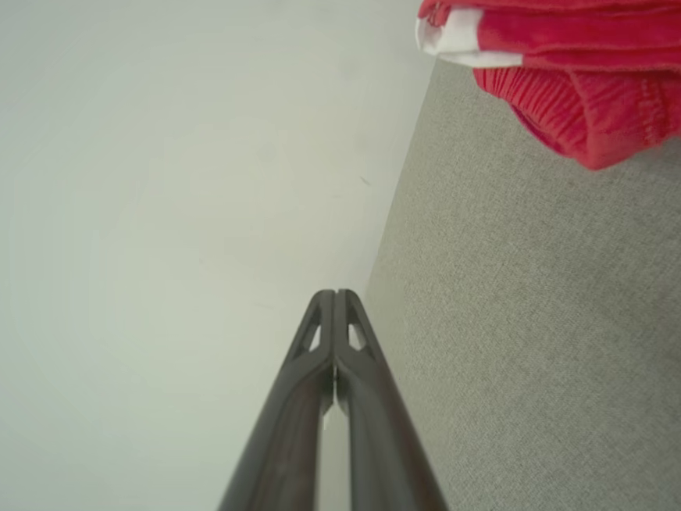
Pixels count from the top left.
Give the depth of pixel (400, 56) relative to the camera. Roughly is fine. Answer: 0.49m
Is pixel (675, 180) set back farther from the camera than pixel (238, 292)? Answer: no
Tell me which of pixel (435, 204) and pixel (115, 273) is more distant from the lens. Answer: pixel (115, 273)
